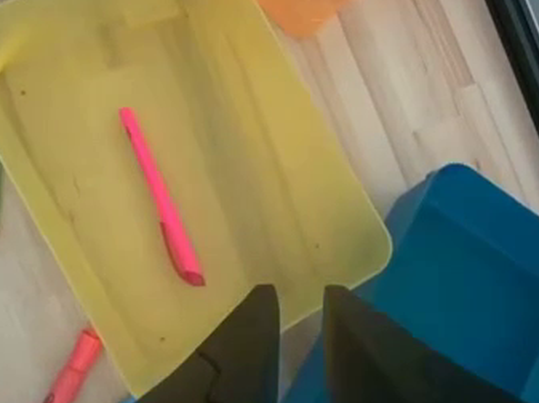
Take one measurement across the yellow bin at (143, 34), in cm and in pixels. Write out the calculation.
True size ≈ 20.6 cm
Edges: (37, 223), (296, 77)
Apparent size = √((296 − 37)² + (223 − 77)²) = 297 px
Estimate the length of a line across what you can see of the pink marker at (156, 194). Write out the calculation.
True size ≈ 13.8 cm
Edges: (121, 108), (195, 286)
Apparent size = √((195 − 121)² + (286 − 108)²) = 193 px
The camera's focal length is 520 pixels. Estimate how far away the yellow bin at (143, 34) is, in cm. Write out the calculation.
Distance from the camera = focal length × true size ÷ apparent size = 520 × 20.6 ÷ 297 = 36.1 cm
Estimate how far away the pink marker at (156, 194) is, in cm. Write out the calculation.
Distance from the camera = focal length × true size ÷ apparent size = 520 × 13.8 ÷ 193 = 37.2 cm
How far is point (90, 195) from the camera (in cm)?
36.8
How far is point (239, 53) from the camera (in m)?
0.39
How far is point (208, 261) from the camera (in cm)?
37.8
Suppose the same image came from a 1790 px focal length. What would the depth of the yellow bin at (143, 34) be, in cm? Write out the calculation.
Distance from the camera = focal length × true size ÷ apparent size = 1790 × 20.6 ÷ 297 = 124.2 cm
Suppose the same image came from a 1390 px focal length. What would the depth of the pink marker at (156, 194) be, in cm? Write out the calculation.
Distance from the camera = focal length × true size ÷ apparent size = 1390 × 13.8 ÷ 193 = 99.4 cm
